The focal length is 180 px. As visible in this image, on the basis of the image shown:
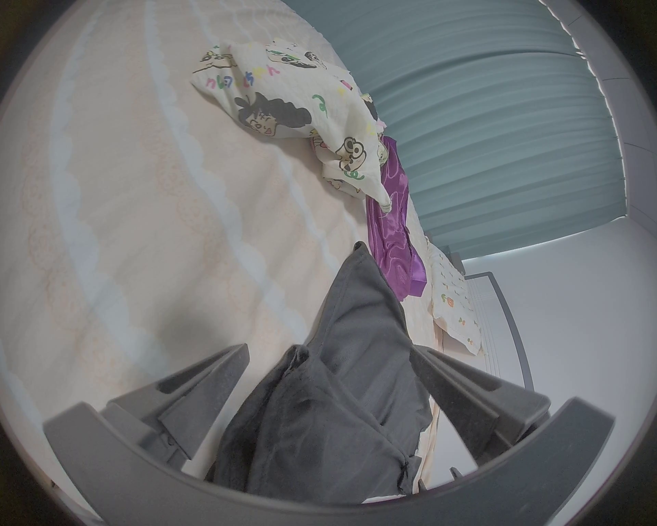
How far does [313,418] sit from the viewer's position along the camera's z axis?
0.105 meters

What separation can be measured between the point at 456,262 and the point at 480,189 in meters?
0.633

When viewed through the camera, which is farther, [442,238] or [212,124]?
[442,238]

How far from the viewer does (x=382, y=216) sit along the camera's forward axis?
0.846 feet

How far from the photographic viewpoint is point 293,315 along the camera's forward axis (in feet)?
0.412

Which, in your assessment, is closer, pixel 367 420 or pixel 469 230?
pixel 367 420

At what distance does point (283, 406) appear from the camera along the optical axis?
0.091m

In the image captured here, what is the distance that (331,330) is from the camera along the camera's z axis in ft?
0.484

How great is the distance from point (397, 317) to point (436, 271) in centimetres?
75.6

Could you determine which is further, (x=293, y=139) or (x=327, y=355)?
(x=293, y=139)

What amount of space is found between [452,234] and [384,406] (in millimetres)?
1651

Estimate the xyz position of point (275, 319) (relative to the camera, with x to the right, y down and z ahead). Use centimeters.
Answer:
(-3.5, 3.8, 11.3)

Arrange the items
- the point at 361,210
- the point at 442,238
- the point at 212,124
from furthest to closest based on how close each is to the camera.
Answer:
the point at 442,238 > the point at 361,210 > the point at 212,124

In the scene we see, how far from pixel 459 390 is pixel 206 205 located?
15.0cm

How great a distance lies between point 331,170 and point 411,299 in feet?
1.224

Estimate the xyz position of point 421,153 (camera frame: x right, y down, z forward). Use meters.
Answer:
(0.727, -0.855, 1.147)

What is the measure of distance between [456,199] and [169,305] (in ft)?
5.569

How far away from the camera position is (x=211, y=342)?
3.05 inches

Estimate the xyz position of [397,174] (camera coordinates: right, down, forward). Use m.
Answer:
(0.133, -0.171, 0.306)

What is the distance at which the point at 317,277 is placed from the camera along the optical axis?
6.15 inches

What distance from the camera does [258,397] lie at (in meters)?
0.086

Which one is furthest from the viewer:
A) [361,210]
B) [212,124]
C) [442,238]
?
[442,238]

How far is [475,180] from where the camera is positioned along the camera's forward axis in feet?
3.478
